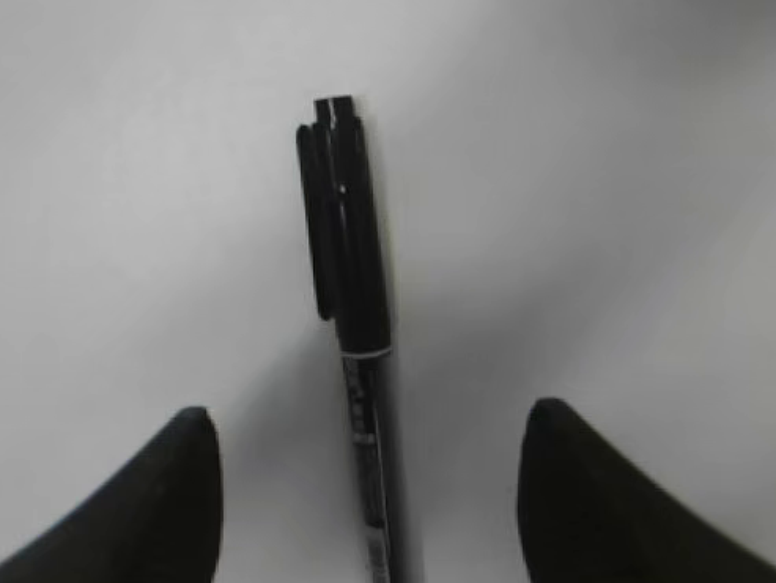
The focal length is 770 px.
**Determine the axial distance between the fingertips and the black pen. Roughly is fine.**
about 4 cm

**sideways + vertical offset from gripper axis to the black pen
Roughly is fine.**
0 cm left, then 2 cm up

